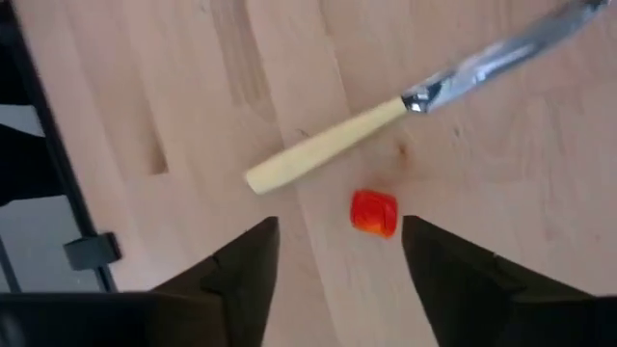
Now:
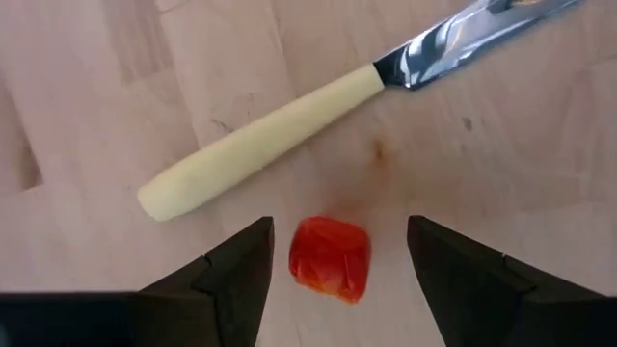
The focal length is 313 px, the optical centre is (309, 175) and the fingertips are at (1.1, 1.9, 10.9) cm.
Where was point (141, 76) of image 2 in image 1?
[247, 101]
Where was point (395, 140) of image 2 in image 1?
[413, 142]
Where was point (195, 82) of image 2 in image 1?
[284, 104]
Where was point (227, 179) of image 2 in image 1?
[306, 167]
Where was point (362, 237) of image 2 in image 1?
[395, 200]
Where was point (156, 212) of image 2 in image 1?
[258, 188]
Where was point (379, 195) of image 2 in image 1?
[403, 175]
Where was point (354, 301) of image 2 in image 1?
[389, 236]
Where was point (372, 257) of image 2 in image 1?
[398, 214]
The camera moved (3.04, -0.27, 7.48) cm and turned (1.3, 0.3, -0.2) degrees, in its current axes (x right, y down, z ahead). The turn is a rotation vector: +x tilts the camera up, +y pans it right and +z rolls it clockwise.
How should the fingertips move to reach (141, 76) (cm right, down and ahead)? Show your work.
Match in image 1: (247, 101)
Lens distortion: small
Without the rotation = (247, 101) rotated by (-1.3, -0.3, 0.2) degrees = (246, 108)
Shift in x = 246 − 141 = 105 px
Pixels from centre = 246 − 309 = -63 px
Depth = (focal length × move right − pixels from centre × move ahead) ÷ shift = (313 × 3.04 − (-63) × 7.48) ÷ 105 = (951.52 − (-471.24)) ÷ 105 = 1422.76 ÷ 105 = 13.6 cm
Right of the camera ≈ -7.5 cm
Down from the camera ≈ -4.3 cm
Offset = (right, down, depth) − fingertips = (-7.5, -4.3, 13.6) − (1.1, 1.9, 10.9) = (-8.6, -6.2, 2.7) cm
Would the fingertips close on that exact spot? no
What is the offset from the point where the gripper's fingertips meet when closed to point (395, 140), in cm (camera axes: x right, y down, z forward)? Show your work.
Match in image 1: (413, 142)
Lens distortion: small
Without the rotation = (413, 142) rotated by (-1.3, -0.3, 0.2) degrees = (411, 150)
Shift in x = 411 − 395 = 16 px
Pixels from centre = 411 − 309 = 102 px
Depth = (focal length × move right − pixels from centre × move ahead) ÷ shift = (313 × 3.04 − 102 × 7.48) ÷ 16 = (951.52 − 762.96) ÷ 16 = 188.56 ÷ 16 = 11.8 cm
Right of the camera = (x − centre x) × depth ÷ focal length = (395 − 309) × 11.8 ÷ 313 = 3.2 cm
Down from the camera = (y − centre y) × depth ÷ focal length = (140 − 175) × 11.8 ÷ 313 = -1.3 cm
Offset = (right, down, depth) − fingertips = (3.2, -1.3, 11.8) − (1.1, 1.9, 10.9) = (2.1, -3.2, 0.9) cm
Would the fingertips close on that exact spot? no
